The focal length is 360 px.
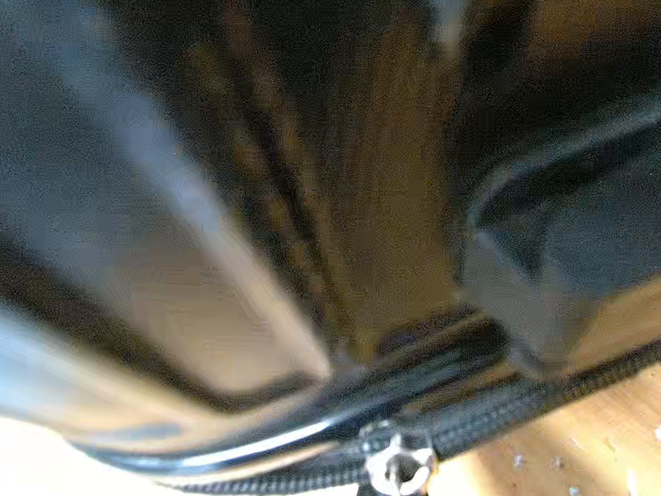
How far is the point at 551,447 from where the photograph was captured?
5.57 inches

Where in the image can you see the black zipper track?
(527, 409)

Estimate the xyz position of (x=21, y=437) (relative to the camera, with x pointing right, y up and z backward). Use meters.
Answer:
(-0.155, -0.091, -0.201)

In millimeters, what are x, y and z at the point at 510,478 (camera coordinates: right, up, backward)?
(75, -89, -139)

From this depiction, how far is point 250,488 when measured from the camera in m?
0.088

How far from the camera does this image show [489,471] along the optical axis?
0.467 feet

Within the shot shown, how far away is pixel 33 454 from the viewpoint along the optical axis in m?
0.195

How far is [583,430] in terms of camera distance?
0.467 ft

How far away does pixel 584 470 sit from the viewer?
135mm

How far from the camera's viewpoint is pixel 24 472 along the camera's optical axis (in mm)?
191

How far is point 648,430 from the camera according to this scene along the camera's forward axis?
0.137 m

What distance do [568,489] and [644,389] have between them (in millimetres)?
56

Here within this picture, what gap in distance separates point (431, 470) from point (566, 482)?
10.2 centimetres
